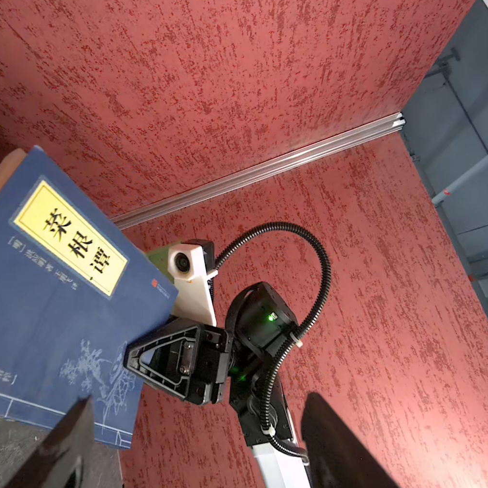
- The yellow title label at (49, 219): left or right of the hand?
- left
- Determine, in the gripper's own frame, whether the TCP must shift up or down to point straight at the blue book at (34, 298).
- down
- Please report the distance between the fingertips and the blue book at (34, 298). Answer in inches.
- 5.5 inches
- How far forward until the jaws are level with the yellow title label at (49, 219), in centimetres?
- 11.6 centimetres
